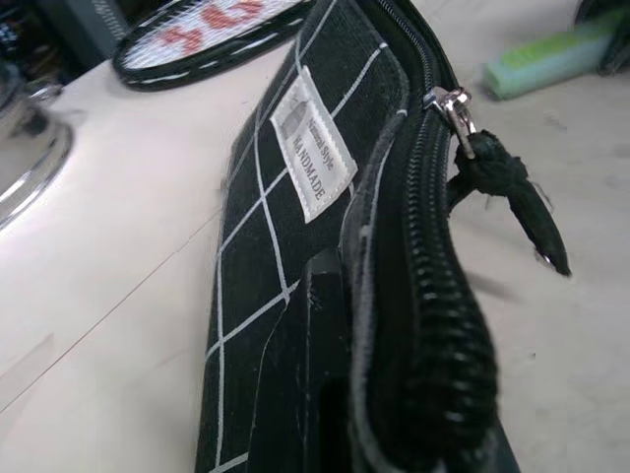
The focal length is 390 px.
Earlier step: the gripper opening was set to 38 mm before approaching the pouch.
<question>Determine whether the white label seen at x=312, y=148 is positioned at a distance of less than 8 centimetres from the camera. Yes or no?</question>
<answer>No.</answer>
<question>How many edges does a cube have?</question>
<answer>A cube has 12 edges.</answer>
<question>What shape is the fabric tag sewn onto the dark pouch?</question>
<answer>Rectangular</answer>
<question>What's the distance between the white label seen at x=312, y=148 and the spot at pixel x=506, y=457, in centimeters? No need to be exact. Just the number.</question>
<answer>12</answer>
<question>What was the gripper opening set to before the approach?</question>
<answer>The gripper opening was set to 38 mm.</answer>
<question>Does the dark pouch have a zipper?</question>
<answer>Yes, it does</answer>
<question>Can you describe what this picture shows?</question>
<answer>A black fabric pouch with a white grid pattern and a zipper sits on a pale surface, with part of a black-rimmed racket and a green object in the background.</answer>
